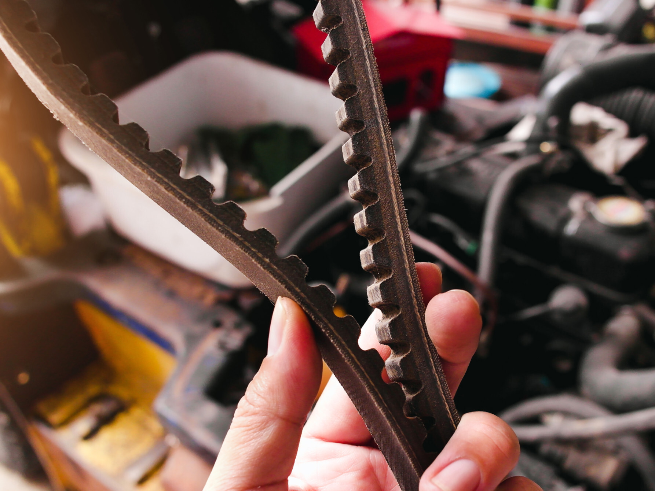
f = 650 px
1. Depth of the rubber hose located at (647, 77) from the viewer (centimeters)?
81.9 centimeters.
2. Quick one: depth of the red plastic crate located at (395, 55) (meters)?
0.936 meters.
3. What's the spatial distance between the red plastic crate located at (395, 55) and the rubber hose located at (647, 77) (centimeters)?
33.9 centimeters.
